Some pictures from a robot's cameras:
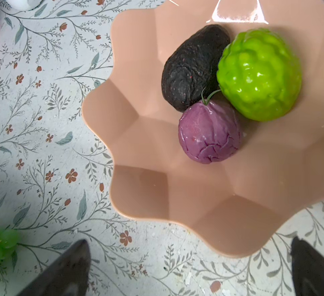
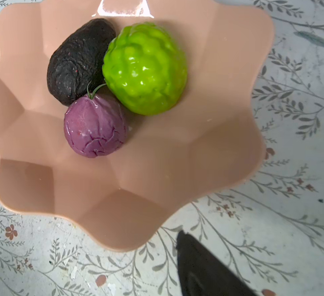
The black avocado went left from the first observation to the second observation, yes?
yes
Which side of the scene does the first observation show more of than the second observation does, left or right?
left
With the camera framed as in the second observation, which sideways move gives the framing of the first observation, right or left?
left
